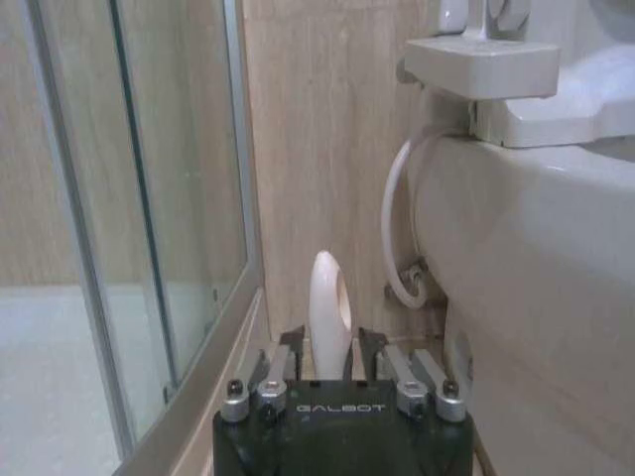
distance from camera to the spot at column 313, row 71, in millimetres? It's about 672 millimetres away.
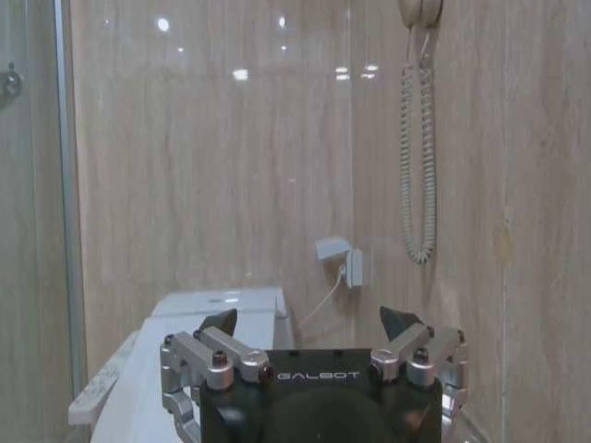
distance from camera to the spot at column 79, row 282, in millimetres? It's about 985 millimetres away.
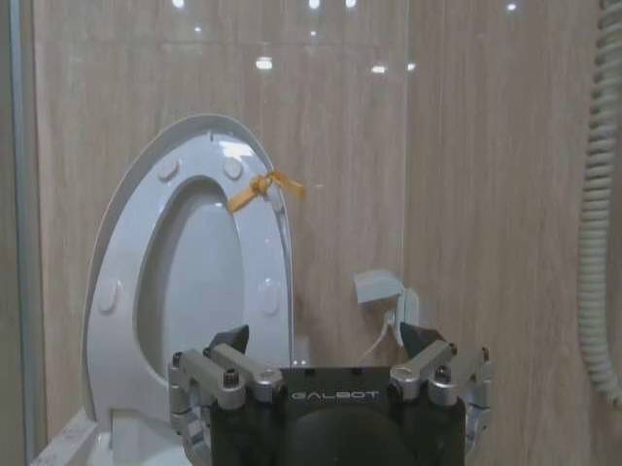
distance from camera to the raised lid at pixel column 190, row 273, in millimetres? It's about 640 millimetres away.
